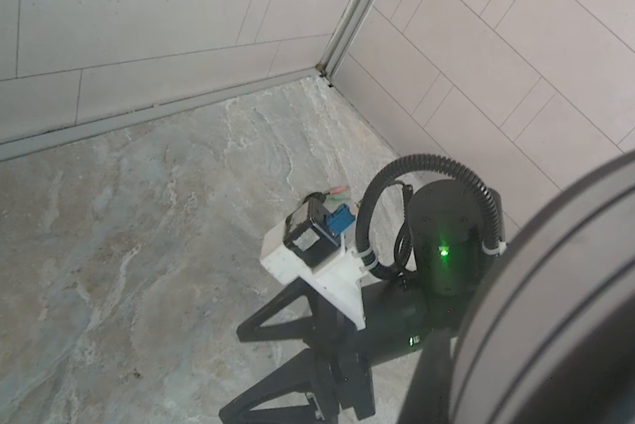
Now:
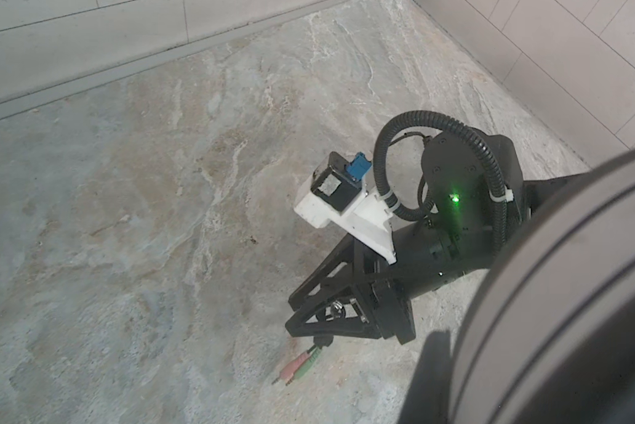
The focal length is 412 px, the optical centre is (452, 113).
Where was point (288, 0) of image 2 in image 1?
[203, 84]
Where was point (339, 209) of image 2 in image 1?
moved
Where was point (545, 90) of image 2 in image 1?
hidden
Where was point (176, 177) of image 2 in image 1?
[39, 296]
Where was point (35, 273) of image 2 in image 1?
out of view
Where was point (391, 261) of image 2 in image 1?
moved
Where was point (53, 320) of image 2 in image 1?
out of view
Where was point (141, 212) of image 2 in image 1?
out of view
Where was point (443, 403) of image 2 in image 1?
on the gripper
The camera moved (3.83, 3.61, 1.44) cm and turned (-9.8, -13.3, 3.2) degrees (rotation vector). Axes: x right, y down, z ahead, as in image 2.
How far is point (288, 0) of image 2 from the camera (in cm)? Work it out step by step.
Same point in image 1: (203, 84)
Lens distortion: small, but non-square pixels can throw off triangulation
Depth by eye ≈ 72.6 cm
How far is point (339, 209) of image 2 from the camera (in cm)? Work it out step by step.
Same point in image 1: it moved, so can't triangulate
Depth by eye ≈ 32.0 cm
